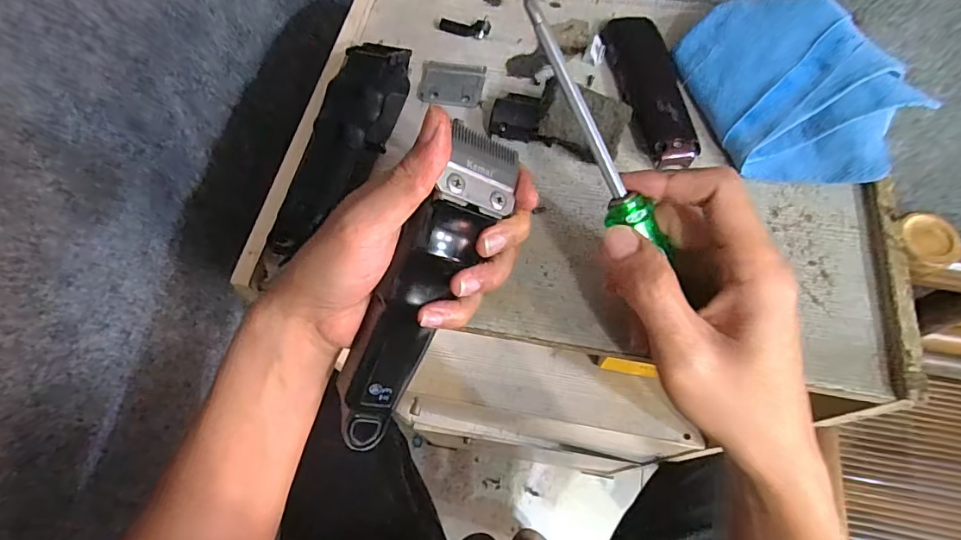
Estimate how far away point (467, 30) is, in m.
0.390
